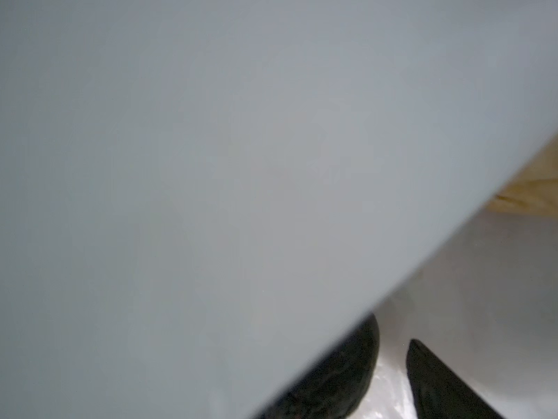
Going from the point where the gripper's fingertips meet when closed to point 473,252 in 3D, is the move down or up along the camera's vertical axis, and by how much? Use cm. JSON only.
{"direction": "up", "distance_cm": 3.5}

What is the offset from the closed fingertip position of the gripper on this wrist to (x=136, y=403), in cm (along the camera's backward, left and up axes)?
(-3.7, 8.3, -4.2)

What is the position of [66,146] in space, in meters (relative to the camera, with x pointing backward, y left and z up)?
(-0.219, 0.178, 0.049)

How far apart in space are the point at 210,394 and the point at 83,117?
0.223m

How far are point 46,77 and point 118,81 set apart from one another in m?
0.087

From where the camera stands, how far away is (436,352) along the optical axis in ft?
0.351

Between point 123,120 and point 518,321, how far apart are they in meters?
0.273

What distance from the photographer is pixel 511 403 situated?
0.310 ft

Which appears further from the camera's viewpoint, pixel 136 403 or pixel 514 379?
pixel 136 403

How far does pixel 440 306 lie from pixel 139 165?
0.215 meters

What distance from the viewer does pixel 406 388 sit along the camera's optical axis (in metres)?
0.111

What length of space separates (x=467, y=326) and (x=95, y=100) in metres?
0.293

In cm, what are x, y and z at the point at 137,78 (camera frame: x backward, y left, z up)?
(-19.2, 10.6, 9.2)

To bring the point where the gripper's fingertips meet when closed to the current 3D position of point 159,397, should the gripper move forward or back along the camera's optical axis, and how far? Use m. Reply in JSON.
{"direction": "back", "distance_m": 0.023}

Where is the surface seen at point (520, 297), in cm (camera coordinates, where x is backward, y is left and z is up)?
(-9.5, -10.9, -3.7)

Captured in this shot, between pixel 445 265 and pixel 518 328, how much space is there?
0.126ft

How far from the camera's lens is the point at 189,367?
83 mm

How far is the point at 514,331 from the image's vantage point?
9.5 centimetres

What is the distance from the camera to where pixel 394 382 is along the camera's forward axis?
11.4cm

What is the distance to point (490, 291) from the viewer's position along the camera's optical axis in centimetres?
9.9

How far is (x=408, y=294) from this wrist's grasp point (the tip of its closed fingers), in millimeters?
63

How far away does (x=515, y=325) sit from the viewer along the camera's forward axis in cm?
9.5

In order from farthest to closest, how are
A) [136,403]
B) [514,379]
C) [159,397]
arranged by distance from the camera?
[136,403] > [514,379] > [159,397]

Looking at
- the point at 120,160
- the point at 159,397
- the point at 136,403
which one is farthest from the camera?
the point at 120,160

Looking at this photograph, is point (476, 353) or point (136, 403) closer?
point (476, 353)

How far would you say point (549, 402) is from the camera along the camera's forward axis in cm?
8.9
